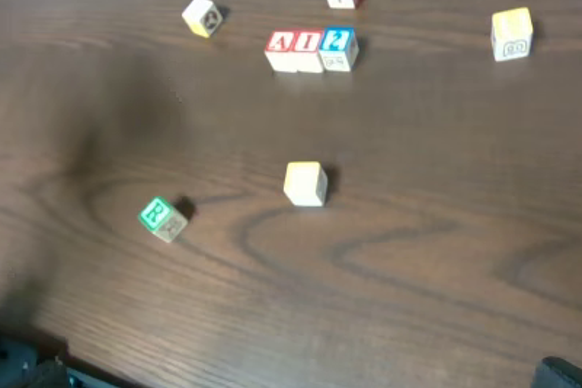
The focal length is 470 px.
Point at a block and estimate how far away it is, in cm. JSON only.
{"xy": [512, 31], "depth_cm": 41.3}
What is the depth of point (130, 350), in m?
0.444
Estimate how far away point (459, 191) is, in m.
0.402
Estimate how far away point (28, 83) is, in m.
0.669
